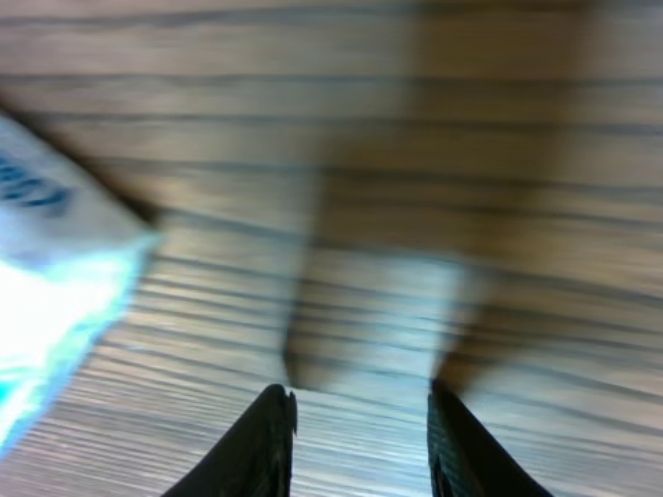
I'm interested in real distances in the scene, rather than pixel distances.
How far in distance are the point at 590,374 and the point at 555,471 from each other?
0.033 m

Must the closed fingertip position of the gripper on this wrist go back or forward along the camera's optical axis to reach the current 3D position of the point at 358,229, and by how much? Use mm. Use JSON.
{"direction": "back", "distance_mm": 18}

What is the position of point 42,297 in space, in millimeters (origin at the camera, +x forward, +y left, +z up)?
(81, 49, -8)

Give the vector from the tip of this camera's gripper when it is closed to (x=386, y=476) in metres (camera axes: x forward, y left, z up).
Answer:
(0.021, -0.006, -0.025)

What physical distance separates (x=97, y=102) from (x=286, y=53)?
0.033 m

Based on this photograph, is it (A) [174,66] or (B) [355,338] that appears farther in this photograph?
(B) [355,338]

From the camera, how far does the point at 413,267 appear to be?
0.255ft

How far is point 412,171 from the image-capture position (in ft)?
0.223

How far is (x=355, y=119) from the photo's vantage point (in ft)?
0.216

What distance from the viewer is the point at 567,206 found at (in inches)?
2.56

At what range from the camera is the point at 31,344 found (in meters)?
0.087

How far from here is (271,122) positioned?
0.069 metres

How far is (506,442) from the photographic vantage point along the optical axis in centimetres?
9.8

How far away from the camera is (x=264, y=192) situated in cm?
7.7

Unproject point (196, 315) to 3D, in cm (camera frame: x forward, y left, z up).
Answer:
(9.8, 2.8, -1.4)

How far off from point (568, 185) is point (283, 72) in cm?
4.5

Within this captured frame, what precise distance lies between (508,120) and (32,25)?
0.071 m

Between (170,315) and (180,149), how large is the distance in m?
0.040

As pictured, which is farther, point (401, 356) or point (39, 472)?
point (39, 472)

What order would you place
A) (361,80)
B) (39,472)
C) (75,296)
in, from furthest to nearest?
(39,472) → (75,296) → (361,80)

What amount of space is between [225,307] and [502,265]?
0.055 metres

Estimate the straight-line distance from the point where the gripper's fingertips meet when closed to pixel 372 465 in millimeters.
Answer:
29

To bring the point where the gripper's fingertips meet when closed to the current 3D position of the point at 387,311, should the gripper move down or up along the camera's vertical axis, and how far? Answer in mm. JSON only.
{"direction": "up", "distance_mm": 22}

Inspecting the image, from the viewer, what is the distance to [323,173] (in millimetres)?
72

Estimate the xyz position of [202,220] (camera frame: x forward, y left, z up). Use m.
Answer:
(0.083, 0.023, 0.005)

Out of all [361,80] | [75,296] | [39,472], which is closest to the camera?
[361,80]

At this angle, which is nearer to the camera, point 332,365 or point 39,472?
point 332,365
